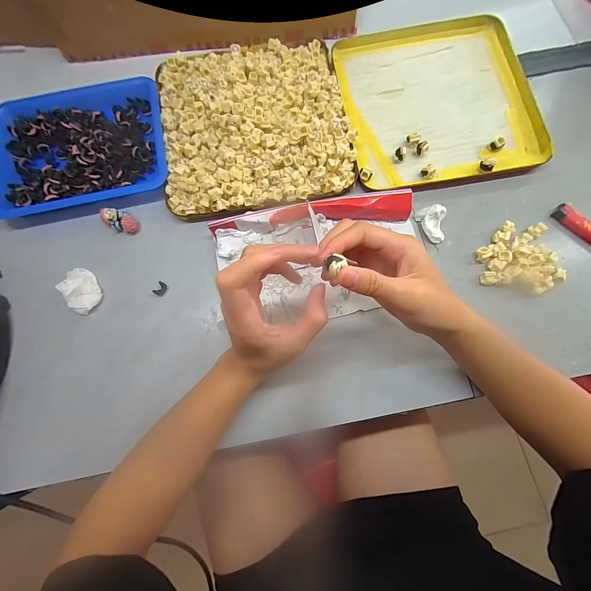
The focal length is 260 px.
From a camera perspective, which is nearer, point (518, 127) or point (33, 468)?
point (33, 468)

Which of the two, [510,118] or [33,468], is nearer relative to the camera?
[33,468]

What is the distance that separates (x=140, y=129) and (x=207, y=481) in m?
0.488

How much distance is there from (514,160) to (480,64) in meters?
0.156

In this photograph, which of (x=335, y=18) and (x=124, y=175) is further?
(x=335, y=18)

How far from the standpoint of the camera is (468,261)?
1.025ft

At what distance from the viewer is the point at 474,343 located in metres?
0.221

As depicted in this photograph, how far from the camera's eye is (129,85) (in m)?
0.347

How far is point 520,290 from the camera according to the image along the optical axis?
295mm

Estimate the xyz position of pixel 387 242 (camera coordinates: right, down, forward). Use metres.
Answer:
(0.070, -0.040, 0.202)

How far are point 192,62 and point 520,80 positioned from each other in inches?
17.18

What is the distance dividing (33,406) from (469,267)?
51.3 centimetres

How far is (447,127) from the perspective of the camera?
0.349 m

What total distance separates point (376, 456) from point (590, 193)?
1.492 feet

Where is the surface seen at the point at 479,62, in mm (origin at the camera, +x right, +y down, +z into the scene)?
(255, -324, 368)

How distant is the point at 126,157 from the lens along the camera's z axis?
339 millimetres

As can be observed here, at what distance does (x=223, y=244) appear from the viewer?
31.4 centimetres

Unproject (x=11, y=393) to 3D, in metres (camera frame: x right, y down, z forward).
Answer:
(-0.310, 0.107, 0.289)

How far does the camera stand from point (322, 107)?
33.4 centimetres

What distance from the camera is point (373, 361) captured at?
295mm

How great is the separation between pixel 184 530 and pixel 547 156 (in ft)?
2.350

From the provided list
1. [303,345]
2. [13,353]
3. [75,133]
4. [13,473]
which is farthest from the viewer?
[75,133]

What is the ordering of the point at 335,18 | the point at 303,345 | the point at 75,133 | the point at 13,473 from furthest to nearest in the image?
1. the point at 335,18
2. the point at 75,133
3. the point at 13,473
4. the point at 303,345
